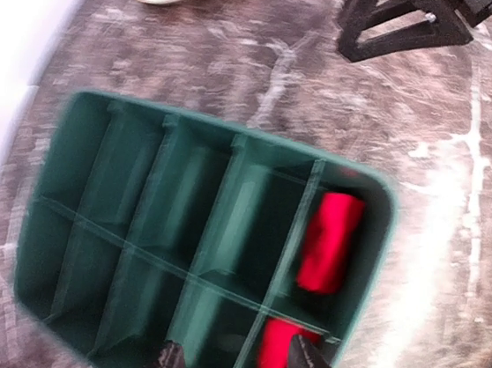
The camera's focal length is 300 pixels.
Is the claim 'the green tray at pixel <170, 213> is not on the left side of the photo' correct?
No
Is a small rightward camera yaw a good way to centre the green tray at pixel <170, 213>?
No
